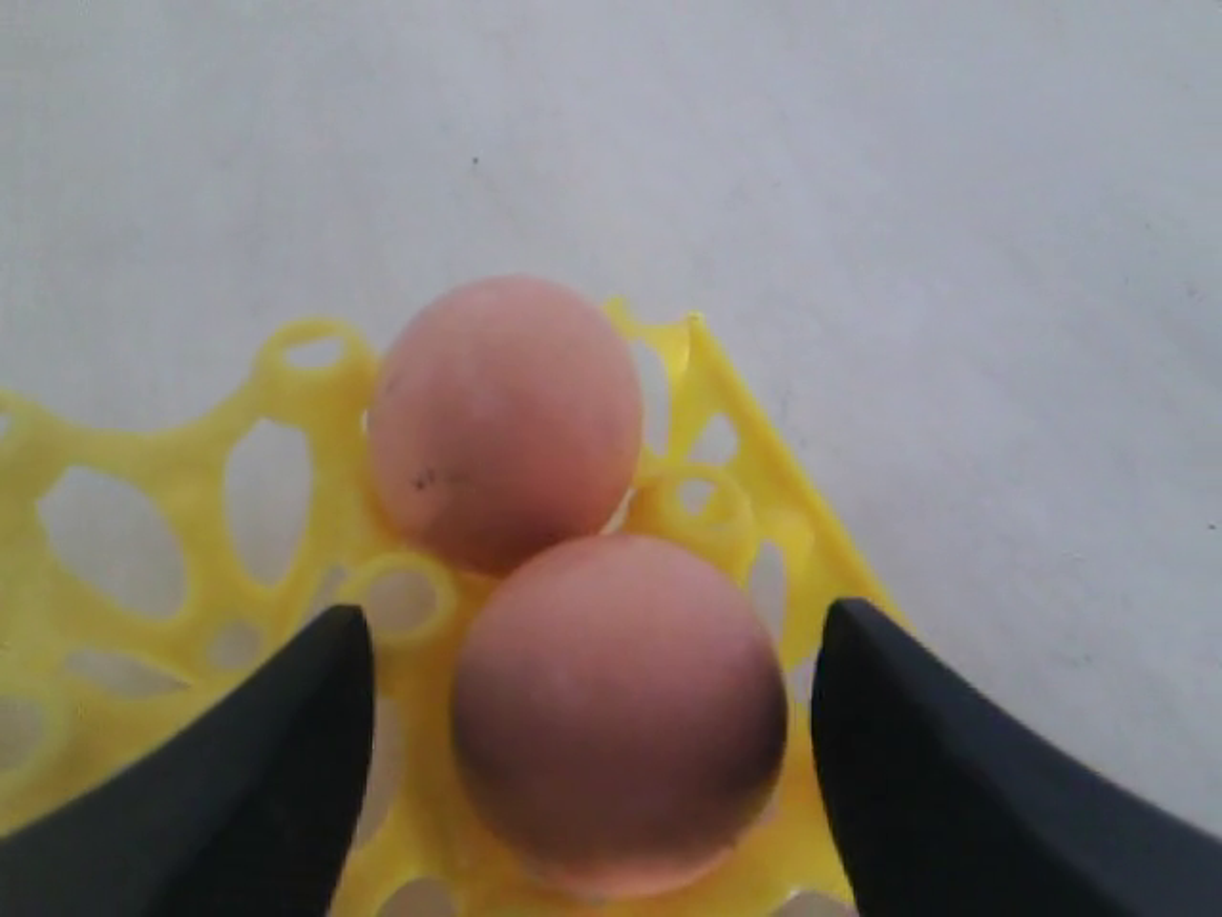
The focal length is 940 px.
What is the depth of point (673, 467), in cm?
15.7
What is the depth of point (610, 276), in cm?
24.5
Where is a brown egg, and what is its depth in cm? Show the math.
Location: (617, 698)
Edges: (493, 596), (744, 829)
Apparent size = sqrt((744 - 493)**2 + (829 - 596)**2) = 342 px
Actual size ~ 4.0 cm
Depth = focal length * actual size / apparent size = 940 * 4.0 / 342 = 11.0 cm
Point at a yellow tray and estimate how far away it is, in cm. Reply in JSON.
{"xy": [69, 726], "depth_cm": 12.9}
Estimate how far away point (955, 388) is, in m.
0.24
